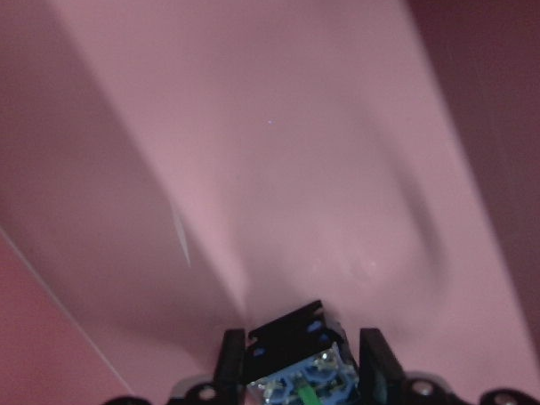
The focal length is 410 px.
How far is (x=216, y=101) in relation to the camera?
0.136m

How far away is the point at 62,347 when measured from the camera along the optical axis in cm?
15.3

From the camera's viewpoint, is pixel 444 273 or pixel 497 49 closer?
pixel 497 49

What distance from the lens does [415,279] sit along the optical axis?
159 millimetres

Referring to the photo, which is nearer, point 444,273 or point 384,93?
point 384,93

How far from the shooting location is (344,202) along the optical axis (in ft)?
0.487

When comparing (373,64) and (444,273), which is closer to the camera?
(373,64)

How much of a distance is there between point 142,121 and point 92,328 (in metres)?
0.085

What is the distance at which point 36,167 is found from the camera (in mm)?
141

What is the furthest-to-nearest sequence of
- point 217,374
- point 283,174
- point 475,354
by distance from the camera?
point 475,354, point 283,174, point 217,374

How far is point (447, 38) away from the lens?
0.433 ft

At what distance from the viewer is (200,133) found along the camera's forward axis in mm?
139

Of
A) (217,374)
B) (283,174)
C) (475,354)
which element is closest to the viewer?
(217,374)

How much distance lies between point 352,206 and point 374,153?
2.0 centimetres

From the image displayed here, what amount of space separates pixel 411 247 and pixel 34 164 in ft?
0.451

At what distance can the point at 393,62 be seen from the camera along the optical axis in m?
0.134

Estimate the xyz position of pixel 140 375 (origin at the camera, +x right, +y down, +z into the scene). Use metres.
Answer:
(-0.053, 0.071, 0.169)

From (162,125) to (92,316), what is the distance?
80 mm

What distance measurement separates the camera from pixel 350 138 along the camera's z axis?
141mm

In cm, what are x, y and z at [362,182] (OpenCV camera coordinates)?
(3.3, -0.7, 14.6)

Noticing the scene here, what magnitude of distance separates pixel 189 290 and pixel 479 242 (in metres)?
0.111

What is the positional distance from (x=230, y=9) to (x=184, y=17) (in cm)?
1.4

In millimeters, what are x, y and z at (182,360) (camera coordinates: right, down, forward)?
(-35, 64, 168)
